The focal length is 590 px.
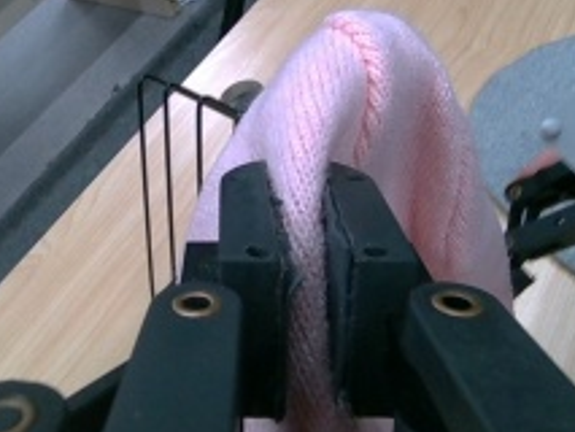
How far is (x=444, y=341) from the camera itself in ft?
0.216

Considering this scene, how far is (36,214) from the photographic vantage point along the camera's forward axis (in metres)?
1.429

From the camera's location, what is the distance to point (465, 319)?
70 millimetres

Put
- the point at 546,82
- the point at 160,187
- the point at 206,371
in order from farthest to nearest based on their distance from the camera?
the point at 160,187 → the point at 546,82 → the point at 206,371

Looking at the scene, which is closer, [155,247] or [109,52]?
[155,247]

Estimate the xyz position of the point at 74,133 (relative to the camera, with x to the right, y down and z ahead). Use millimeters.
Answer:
(-596, -229, 1569)

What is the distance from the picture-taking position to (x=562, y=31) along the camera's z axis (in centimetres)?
55.0

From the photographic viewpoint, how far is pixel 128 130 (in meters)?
1.526

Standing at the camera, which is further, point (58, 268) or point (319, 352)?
point (58, 268)

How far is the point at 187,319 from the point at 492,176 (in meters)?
0.440

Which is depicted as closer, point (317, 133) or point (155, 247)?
point (317, 133)

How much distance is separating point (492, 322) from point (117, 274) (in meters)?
0.480

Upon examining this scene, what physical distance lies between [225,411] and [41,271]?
0.536 metres

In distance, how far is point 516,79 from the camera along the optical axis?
1.730ft

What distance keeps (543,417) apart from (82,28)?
6.819 ft

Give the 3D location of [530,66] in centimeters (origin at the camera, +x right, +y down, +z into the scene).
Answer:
(21.4, -13.4, 53.2)

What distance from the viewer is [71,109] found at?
1.639 metres

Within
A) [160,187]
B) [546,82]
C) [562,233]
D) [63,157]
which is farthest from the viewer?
[63,157]

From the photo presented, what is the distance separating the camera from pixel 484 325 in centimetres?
6.9

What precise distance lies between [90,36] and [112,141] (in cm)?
54.7

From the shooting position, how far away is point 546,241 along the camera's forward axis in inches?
9.41

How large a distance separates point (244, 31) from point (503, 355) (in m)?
0.657

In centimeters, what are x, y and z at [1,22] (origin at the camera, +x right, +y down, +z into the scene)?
(-71.2, -48.0, 136.1)
